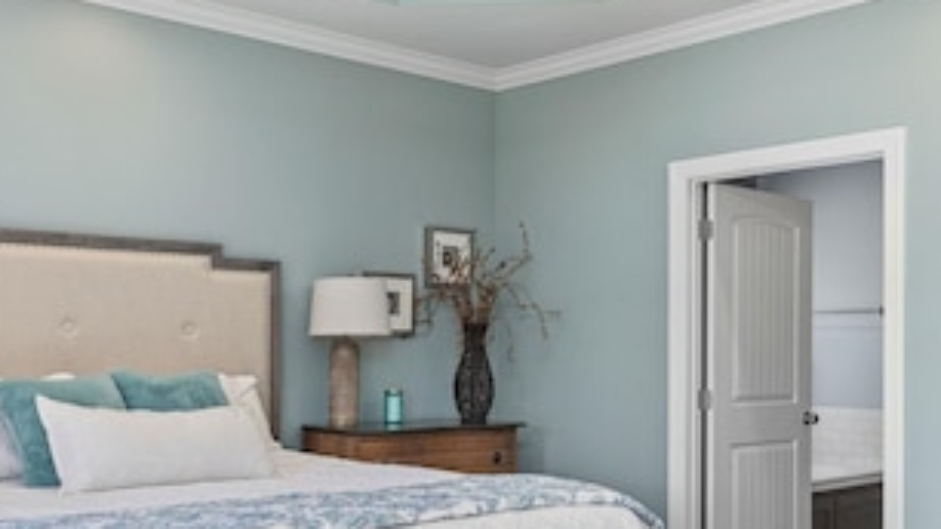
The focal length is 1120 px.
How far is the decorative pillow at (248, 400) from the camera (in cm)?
447.3
